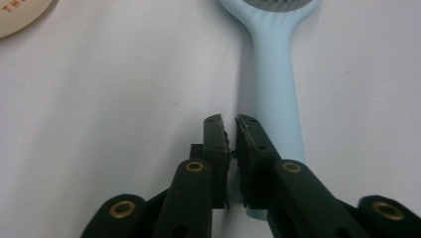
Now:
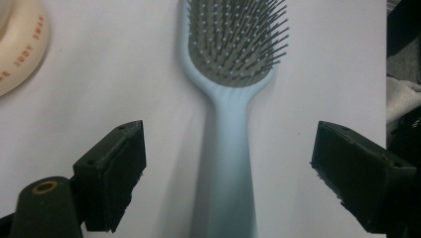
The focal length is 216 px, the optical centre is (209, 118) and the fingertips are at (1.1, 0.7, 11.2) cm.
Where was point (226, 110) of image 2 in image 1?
[267, 37]
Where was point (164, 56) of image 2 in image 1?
out of view
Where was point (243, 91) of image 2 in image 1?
[287, 16]
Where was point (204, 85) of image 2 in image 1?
[240, 11]
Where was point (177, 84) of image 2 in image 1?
[208, 16]
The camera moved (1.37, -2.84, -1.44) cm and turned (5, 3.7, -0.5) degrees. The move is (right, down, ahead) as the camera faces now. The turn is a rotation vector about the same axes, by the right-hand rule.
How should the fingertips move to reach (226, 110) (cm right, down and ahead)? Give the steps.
In image 1: (267, 37)
Lens distortion: small
With the camera's turn undone = (267, 37) rotated by (-5, -3.7, 0.5) degrees = (251, 59)
Shift in y = 59 - 110 = -51 px
Pixels from centre = 59 - 118 = -59 px
Depth = (focal length · move down - pixels from centre · move ahead) / shift = (216 · (-2.84) - (-59) · (-1.44)) / (-51) = (-613.44 - 84.96) / (-51) = -698.4 / (-51) = 13.7 cm
Right of the camera = (x - centre x) · depth / focal length = (226 - 209) · 13.7 / 216 = 1.1 cm
Down from the camera = (y - centre y) · depth / focal length = (110 - 118) · 13.7 / 216 = -0.5 cm
Offset = (right, down, depth) - fingertips = (1.1, -0.5, 13.7) - (1.1, 0.7, 11.2) = (0.0, -1.2, 2.5) cm
Between the fingers? no
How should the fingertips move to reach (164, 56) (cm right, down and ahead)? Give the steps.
In image 1: out of view, so can't triangulate
Depth ≈ 16.2 cm
Right of the camera = (x - centre x) · depth / focal length = (164 - 209) · 16.2 / 216 = -3.4 cm
Down from the camera = (y - centre y) · depth / focal length = (56 - 118) · 16.2 / 216 = -4.6 cm
Offset = (right, down, depth) - fingertips = (-3.4, -4.6, 16.2) - (1.1, 0.7, 11.2) = (-4.5, -5.3, 5.0) cm
Between the fingers? no
